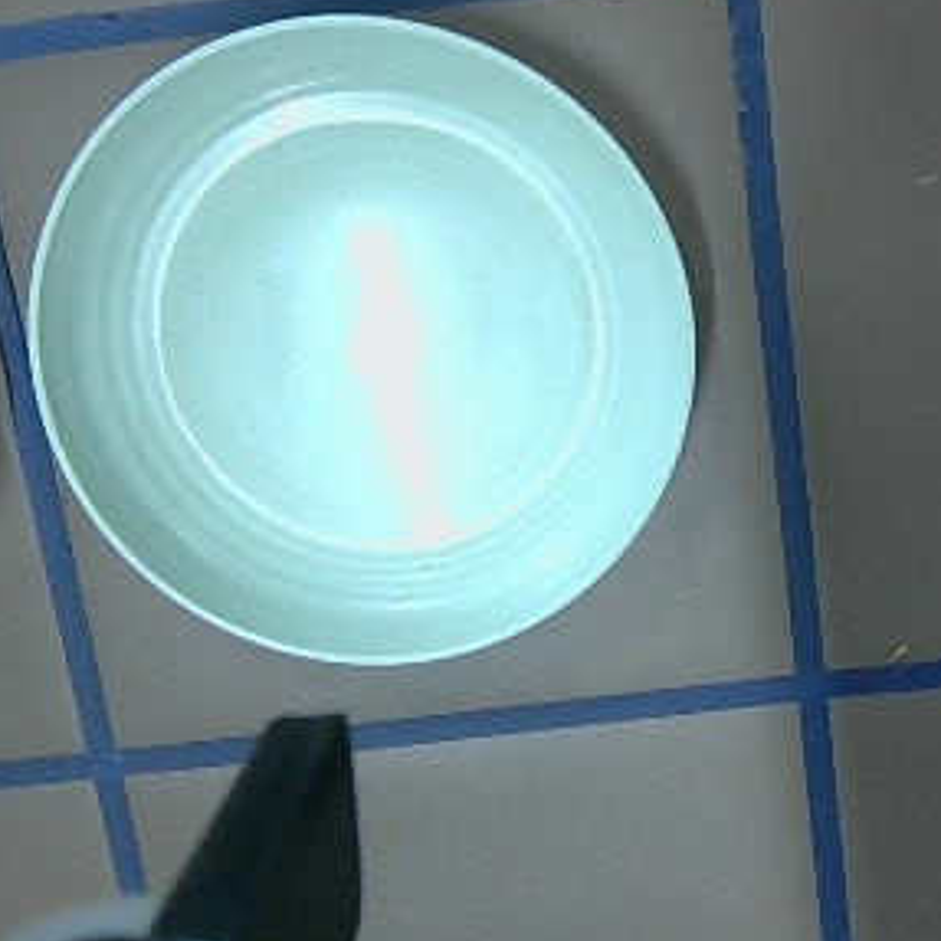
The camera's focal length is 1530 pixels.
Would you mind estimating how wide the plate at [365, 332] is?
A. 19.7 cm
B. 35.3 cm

A

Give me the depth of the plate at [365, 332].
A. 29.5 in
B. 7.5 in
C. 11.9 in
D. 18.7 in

D

